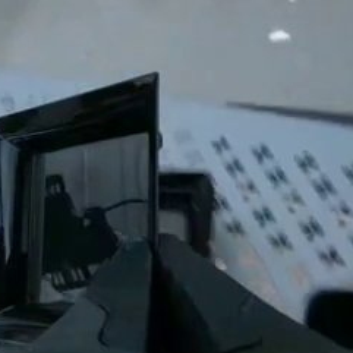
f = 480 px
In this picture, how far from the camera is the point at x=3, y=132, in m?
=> Estimated at 0.129 metres.
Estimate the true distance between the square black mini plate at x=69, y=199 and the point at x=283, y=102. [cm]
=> Somewhere around 131.1 centimetres.
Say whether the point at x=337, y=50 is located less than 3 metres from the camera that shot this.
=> yes
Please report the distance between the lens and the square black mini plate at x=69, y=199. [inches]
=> I'd say 4.9 inches.
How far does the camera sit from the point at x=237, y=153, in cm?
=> Roughly 18.5 centimetres from the viewpoint.
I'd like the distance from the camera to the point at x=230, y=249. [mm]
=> 170 millimetres or so.
